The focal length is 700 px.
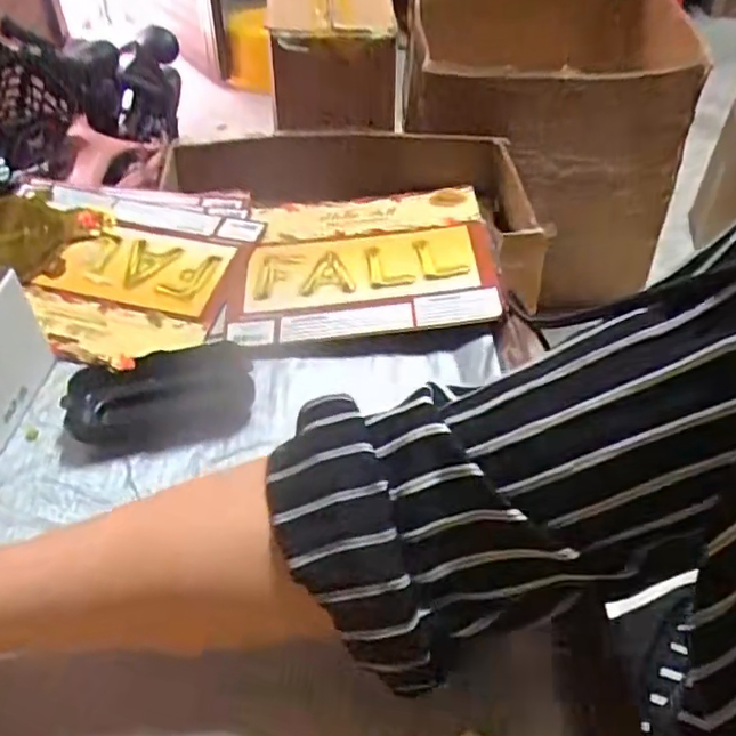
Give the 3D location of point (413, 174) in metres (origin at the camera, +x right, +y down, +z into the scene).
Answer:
(0.089, -0.380, 1.368)

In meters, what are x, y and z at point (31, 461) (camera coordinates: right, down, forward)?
(-0.199, 0.055, 0.415)

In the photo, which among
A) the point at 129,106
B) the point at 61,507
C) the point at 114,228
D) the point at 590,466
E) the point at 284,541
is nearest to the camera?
the point at 590,466

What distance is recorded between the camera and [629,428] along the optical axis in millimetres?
229

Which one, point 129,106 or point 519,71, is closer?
point 519,71

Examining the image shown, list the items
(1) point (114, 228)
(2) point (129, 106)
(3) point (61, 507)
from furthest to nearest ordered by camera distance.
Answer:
1. (2) point (129, 106)
2. (1) point (114, 228)
3. (3) point (61, 507)

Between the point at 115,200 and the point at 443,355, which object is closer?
the point at 443,355

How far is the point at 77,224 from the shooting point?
0.549 m

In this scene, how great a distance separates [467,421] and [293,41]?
123.5cm

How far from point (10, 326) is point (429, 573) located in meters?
0.308

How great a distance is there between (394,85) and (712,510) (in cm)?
139.1

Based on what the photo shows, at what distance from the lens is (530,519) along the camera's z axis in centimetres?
25.0

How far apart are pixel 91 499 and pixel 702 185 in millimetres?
1872

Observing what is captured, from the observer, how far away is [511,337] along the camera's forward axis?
0.463 m

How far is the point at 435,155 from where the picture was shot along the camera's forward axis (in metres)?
1.289

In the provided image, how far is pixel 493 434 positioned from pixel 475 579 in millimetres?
58

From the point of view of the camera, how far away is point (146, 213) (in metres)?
0.563

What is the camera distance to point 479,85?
1.287m

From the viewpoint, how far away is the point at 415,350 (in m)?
0.476

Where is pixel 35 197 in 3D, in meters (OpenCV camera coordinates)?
(-0.267, -0.137, 0.564)

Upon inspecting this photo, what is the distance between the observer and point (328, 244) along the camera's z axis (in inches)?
21.03

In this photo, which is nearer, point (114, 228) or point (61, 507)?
point (61, 507)

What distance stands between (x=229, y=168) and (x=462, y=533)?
1065 millimetres
